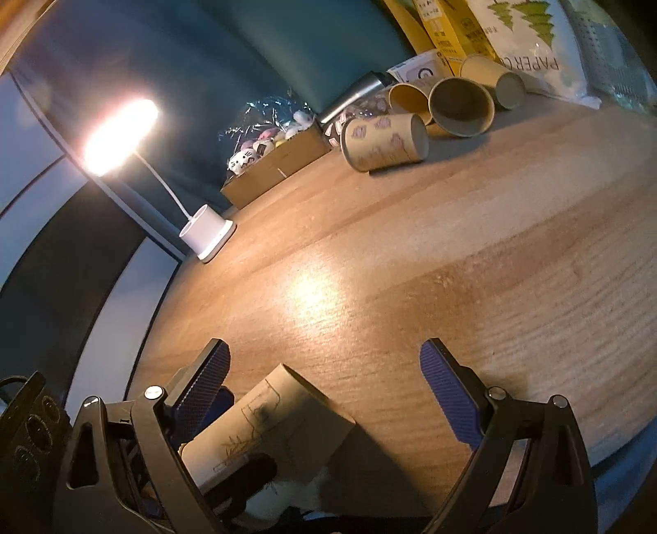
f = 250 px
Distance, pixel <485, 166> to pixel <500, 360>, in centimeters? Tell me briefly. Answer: About 17.3 cm apart.
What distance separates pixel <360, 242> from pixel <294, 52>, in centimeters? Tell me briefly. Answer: Looks like 42.6 cm.
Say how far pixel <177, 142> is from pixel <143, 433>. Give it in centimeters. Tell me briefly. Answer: About 65.6 cm.
